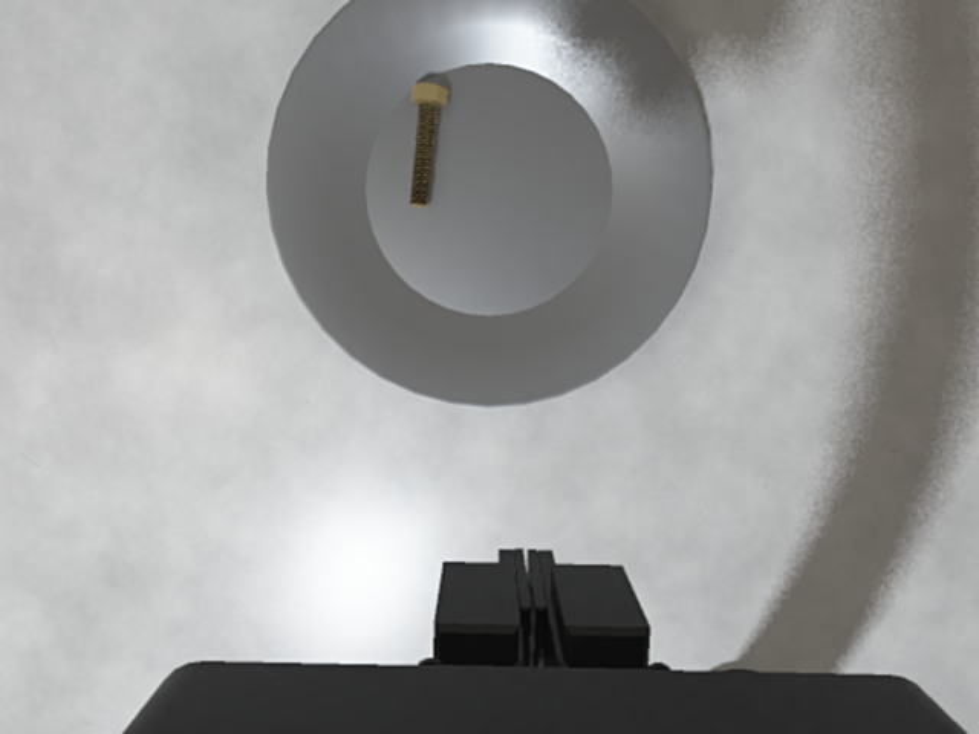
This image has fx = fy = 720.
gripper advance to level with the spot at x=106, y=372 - 30.4 cm.
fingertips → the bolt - 32.4 cm.
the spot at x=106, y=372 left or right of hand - Left.
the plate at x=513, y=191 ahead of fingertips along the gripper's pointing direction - 30.0 cm.
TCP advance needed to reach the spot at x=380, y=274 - 29.7 cm.
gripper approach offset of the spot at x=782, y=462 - 30.1 cm.
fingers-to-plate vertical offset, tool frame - Up: 11.8 cm.
